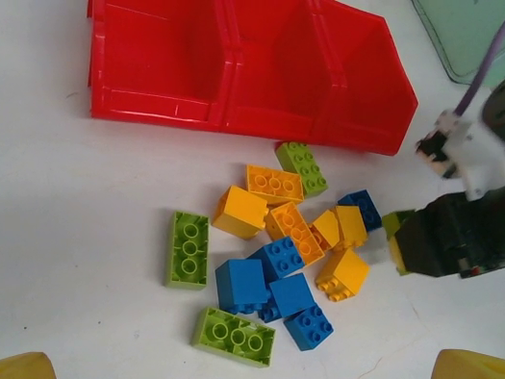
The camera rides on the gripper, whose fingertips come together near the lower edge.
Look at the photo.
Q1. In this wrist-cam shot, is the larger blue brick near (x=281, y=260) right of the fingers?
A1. yes

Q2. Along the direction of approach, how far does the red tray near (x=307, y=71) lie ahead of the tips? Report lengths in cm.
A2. approx. 39.9 centimetres

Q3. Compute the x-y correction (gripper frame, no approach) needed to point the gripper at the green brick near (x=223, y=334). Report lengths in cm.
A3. 1.3 centimetres to the left / 13.6 centimetres down

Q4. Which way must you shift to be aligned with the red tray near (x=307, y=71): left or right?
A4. right

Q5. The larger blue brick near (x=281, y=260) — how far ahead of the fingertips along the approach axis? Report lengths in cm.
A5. approx. 21.9 centimetres

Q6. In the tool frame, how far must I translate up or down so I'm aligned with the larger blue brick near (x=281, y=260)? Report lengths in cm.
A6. 9.5 centimetres down

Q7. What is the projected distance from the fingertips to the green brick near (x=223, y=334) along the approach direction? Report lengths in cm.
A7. approx. 17.0 centimetres

